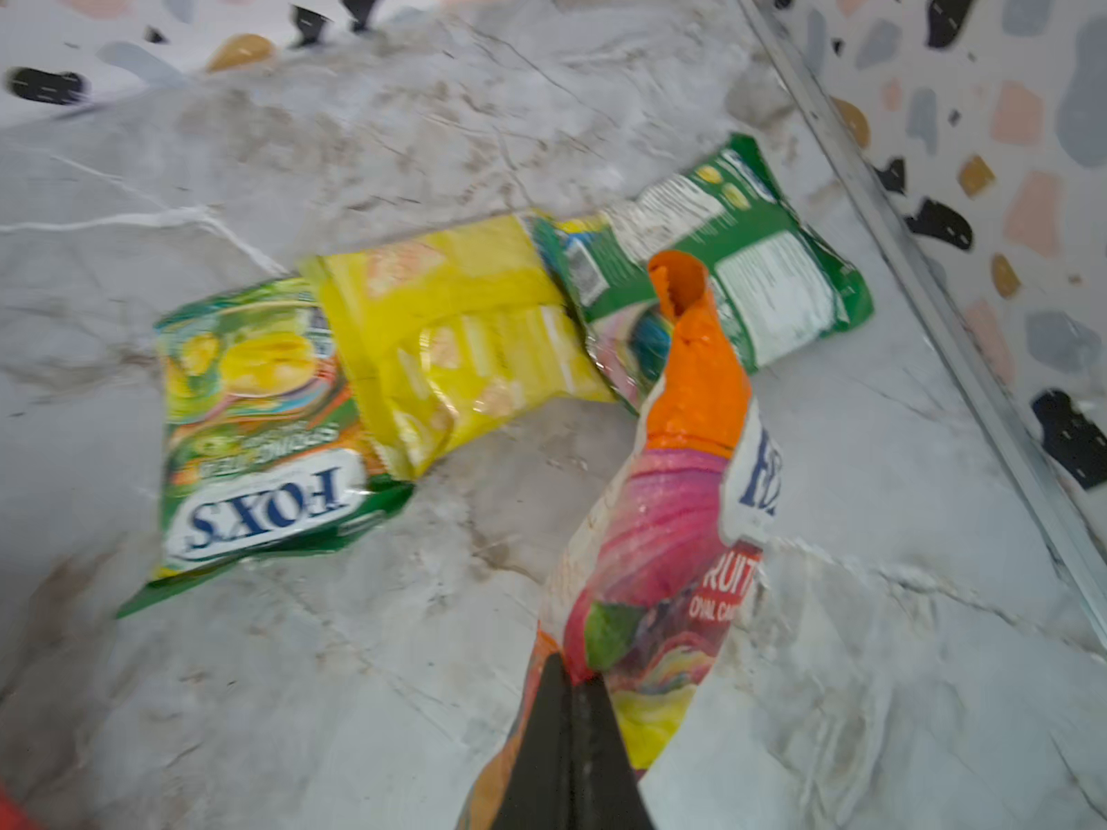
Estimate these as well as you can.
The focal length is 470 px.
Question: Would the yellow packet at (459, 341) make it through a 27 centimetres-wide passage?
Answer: yep

